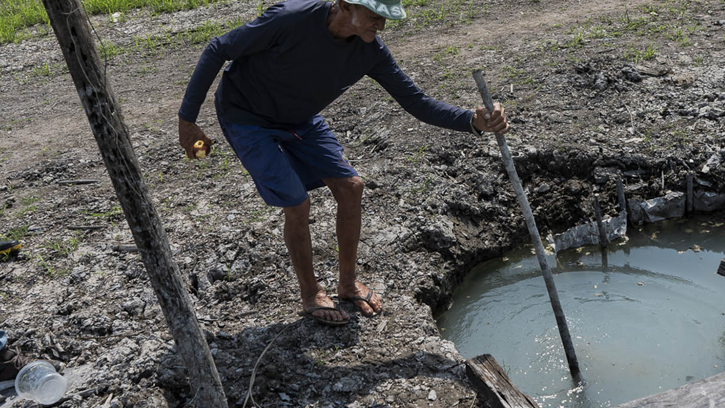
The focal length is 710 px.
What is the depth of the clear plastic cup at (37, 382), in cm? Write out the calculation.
Edges: (14, 383), (67, 383)
Actual size ≈ 24.3 cm
Size in the image = 67 − 14 = 53 px
Distance from the camera = focal length × actual size / size in the image = 710 × 24.3 / 53 = 325.5 cm
